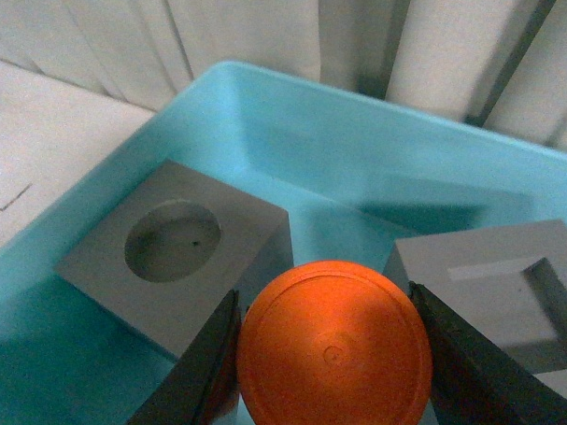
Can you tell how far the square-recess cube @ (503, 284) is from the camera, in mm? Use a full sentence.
The camera sees the square-recess cube @ (503, 284) at a depth of 171 millimetres.
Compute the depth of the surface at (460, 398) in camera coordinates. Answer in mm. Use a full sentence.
The camera sees the surface at (460, 398) at a depth of 75 millimetres.
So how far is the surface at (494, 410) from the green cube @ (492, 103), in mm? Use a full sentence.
This image doesn't seem to have a green cube in it.
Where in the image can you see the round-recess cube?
(171, 250)
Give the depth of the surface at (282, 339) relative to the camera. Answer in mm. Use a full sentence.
The surface at (282, 339) lies at roughly 84 millimetres from the camera.
